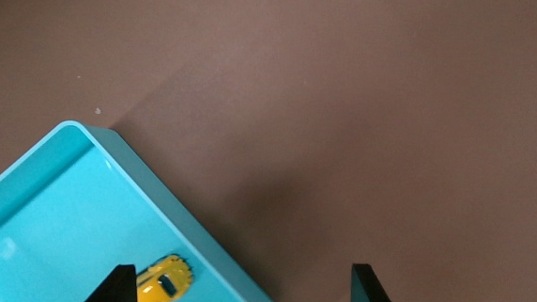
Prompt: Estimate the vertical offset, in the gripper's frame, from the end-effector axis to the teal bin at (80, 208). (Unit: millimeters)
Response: down 43 millimeters

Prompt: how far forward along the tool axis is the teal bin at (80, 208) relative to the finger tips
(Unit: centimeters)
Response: 23.6 centimeters

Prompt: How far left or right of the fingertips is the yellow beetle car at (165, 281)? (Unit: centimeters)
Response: left 10.0 centimeters

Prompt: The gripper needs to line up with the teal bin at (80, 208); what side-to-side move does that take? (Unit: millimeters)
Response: left 199 millimeters

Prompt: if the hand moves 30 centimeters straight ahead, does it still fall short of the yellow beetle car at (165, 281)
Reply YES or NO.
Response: NO

